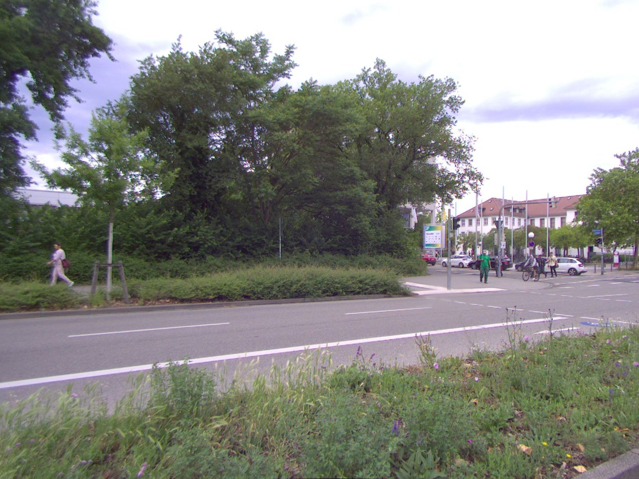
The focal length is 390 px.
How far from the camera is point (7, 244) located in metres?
15.0

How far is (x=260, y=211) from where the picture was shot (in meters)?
24.1

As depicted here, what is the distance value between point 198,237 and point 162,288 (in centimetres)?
732

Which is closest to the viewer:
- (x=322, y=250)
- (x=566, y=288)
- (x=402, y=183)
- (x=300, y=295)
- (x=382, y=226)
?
(x=300, y=295)

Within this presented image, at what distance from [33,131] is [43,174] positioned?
1228 inches

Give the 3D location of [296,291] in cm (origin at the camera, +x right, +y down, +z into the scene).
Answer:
(-77, 166, 1317)

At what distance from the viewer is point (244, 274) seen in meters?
12.6

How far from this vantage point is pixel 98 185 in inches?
415

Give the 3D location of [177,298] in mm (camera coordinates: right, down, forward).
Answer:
(-4140, 1662, 11648)

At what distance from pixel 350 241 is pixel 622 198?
31.0 meters

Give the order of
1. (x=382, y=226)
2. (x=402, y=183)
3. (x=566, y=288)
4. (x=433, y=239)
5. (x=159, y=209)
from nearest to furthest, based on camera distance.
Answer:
(x=566, y=288)
(x=159, y=209)
(x=382, y=226)
(x=402, y=183)
(x=433, y=239)

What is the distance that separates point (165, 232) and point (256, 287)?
8.10 meters

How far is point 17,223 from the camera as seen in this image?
15.7 meters

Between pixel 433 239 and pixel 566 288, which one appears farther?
pixel 433 239

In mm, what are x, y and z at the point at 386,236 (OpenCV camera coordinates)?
(4330, -173, 25069)

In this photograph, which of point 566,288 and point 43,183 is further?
point 566,288

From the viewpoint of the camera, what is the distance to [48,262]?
15047 millimetres

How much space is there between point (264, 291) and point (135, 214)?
30.3 ft

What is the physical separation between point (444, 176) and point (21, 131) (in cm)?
3500

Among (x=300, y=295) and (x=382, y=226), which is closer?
(x=300, y=295)

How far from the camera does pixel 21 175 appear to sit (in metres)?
32.9

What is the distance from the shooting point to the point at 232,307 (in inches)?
427

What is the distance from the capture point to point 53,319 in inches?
354
